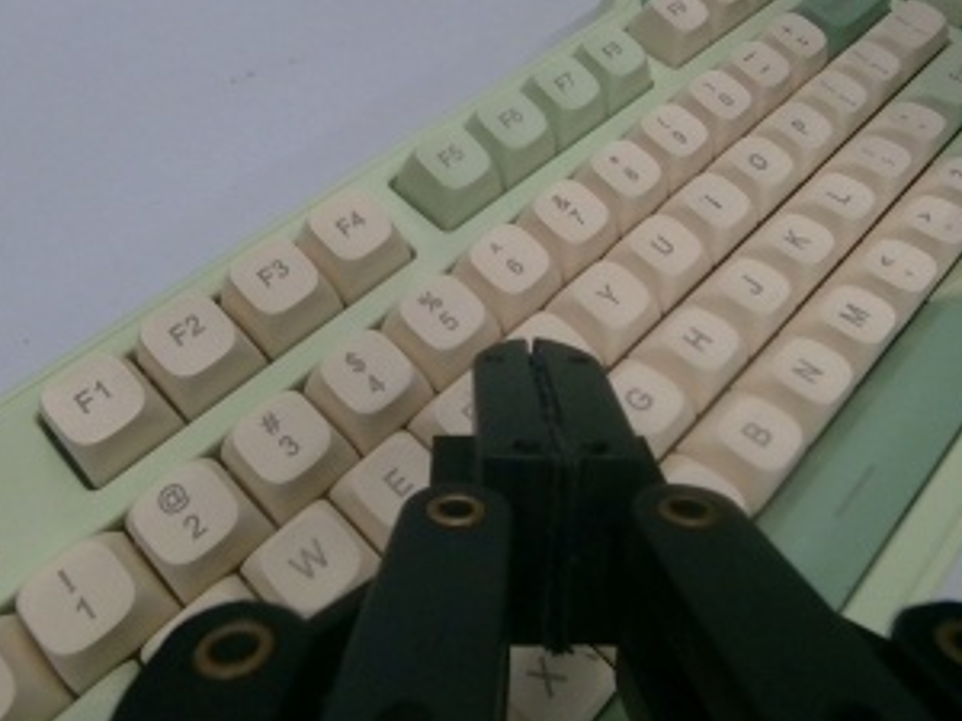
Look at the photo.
[request] Which way does the green space bar travel if it's shoved inward, toward the photo's middle, left or right?
[reply] Left
[request] Using column numbers that increase to the right, is the column of the key located at (286, 456) the bigger number compared with the green space bar?
[reply] No
[request] If you stood in front of the camera facing into its lens, which hand would be on the side of the keyboard located at (774, 197): left or right?
[reply] Left
